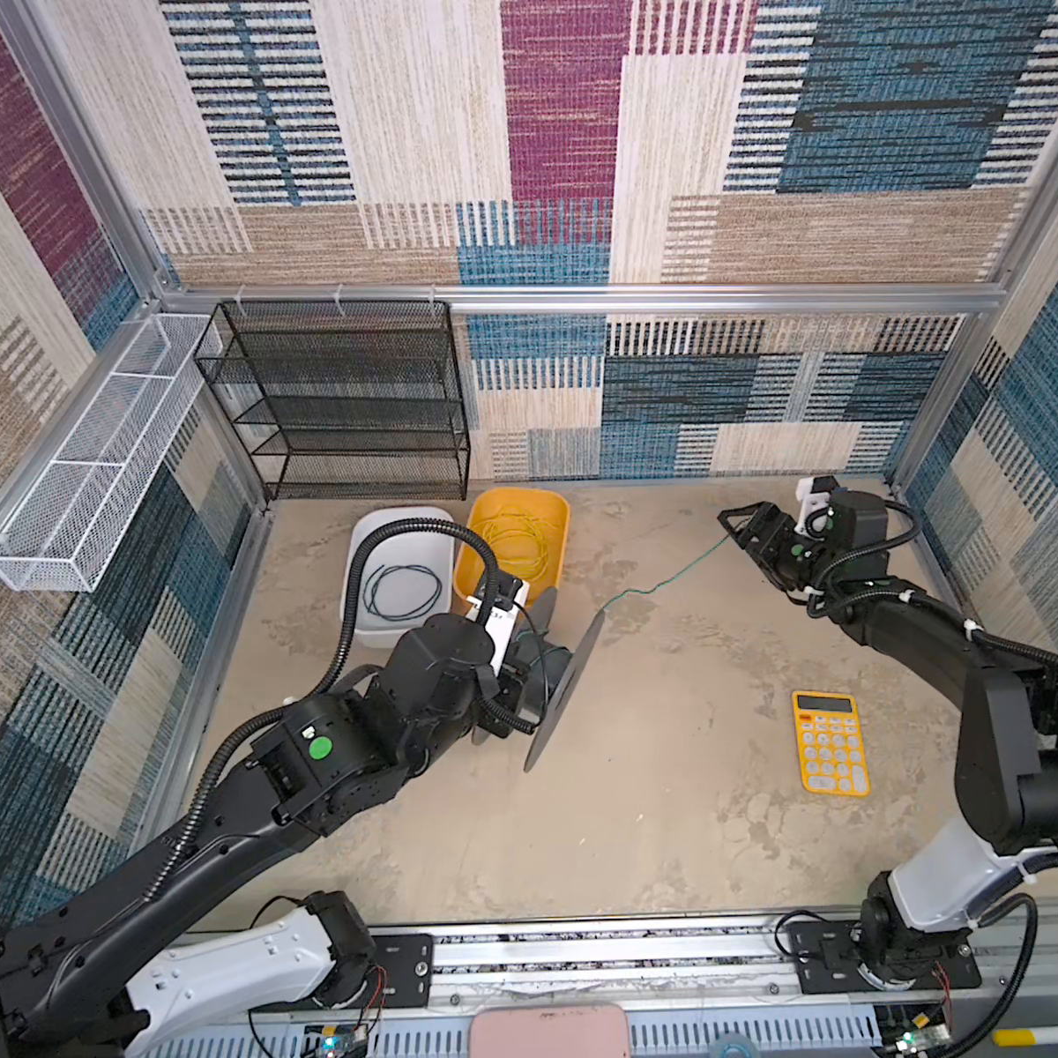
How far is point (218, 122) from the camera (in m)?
0.800
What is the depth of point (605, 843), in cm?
83.6
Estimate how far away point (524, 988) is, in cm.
73.3
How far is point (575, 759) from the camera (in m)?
0.905
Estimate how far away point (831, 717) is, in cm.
92.2
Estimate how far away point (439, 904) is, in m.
0.788
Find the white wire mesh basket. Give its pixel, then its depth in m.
(64, 532), 0.716 m
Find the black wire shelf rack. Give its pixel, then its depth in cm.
(337, 399), 112.3 cm
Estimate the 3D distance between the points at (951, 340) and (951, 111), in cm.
36.0
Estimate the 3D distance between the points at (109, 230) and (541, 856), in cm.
96.8
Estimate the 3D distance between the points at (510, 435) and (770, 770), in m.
0.690
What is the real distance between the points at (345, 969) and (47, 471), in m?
0.592
